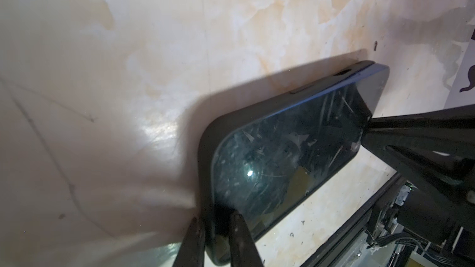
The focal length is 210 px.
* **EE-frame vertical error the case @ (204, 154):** Up 3.8 cm
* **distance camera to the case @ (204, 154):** 8.0 cm
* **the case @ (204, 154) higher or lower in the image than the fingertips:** Higher
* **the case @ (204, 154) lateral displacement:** Left 0.3 cm
